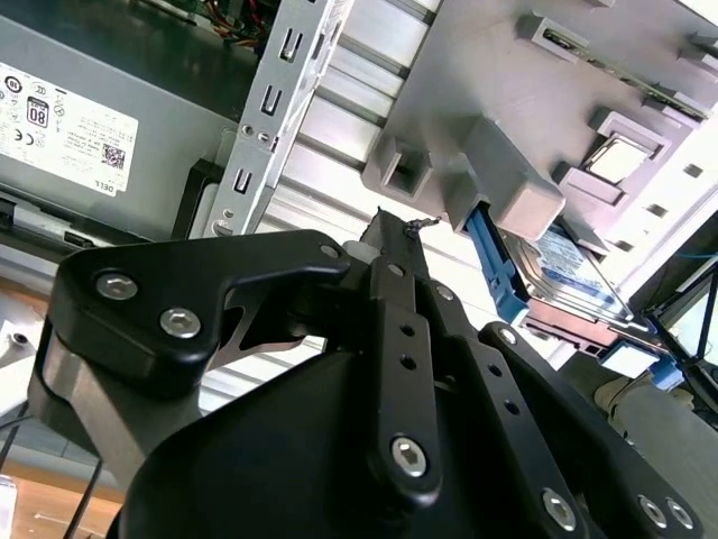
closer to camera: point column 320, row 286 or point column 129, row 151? Point column 320, row 286.
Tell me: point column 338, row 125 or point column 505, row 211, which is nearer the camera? Point column 505, row 211.
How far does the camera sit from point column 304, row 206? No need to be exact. 39 cm.
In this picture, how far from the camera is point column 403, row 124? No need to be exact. 34 cm.
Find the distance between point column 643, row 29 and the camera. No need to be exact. 30 cm.
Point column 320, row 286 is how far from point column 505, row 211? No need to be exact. 15 cm.
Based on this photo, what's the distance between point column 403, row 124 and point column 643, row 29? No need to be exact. 17 cm.
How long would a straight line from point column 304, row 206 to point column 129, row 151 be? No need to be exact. 19 cm.
